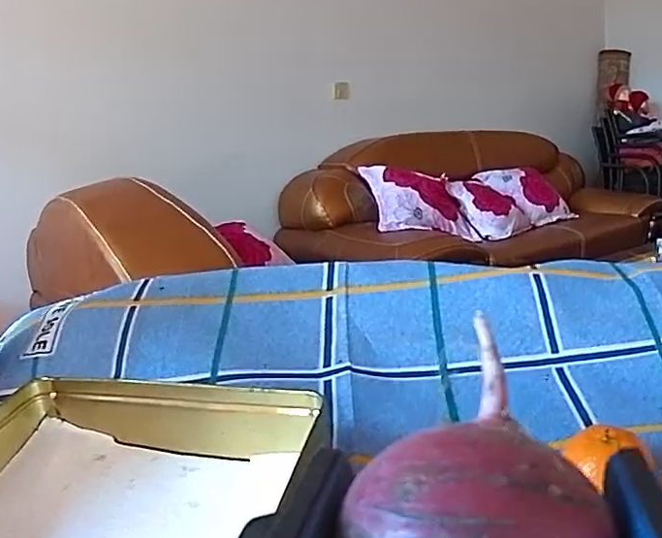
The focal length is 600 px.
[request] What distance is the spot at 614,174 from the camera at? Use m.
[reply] 3.67 meters
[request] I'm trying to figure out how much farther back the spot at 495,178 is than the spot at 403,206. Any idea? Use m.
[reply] 0.45 meters
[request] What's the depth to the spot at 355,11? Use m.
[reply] 2.90 meters
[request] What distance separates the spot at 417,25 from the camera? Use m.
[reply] 3.13 meters
